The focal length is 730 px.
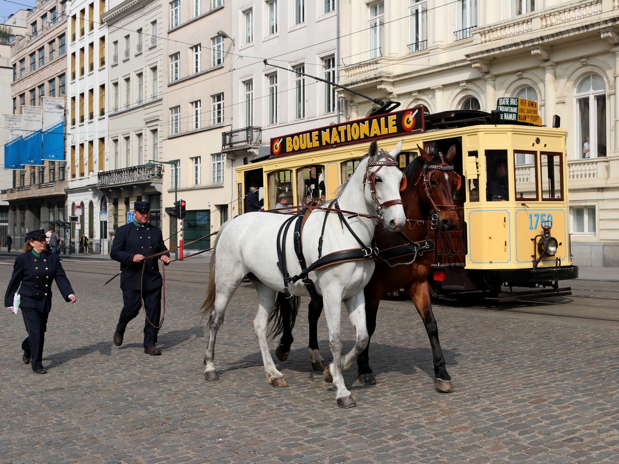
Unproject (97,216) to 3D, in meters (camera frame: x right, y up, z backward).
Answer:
(-16.52, 1.20, -56.67)

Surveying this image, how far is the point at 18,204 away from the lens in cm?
7350

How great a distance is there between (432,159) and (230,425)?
309cm

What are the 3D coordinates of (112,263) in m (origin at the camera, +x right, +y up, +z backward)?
(-9.76, -1.57, -36.05)

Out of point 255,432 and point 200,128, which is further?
point 200,128

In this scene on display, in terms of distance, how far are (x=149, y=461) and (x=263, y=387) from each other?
2.24m

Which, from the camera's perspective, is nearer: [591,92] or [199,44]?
[591,92]

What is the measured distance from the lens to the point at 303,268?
670 cm

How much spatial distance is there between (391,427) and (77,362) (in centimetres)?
447

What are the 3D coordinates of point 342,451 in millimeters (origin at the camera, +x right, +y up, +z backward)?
(220, -1460, -4830)

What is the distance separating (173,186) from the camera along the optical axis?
154ft

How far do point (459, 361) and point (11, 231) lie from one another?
7549cm

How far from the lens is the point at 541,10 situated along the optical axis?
81.7 ft

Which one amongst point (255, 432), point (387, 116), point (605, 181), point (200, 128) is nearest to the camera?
point (255, 432)

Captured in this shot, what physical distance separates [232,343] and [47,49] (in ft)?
216

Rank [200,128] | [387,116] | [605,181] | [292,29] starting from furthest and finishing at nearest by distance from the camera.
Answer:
[200,128], [292,29], [605,181], [387,116]

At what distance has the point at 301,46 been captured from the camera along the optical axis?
1424 inches

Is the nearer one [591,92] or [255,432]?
[255,432]

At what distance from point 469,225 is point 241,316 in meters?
4.37

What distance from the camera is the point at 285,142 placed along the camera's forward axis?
17.3 metres

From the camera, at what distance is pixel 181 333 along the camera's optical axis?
420 inches

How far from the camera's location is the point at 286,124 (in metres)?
37.1

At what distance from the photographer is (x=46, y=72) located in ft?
225
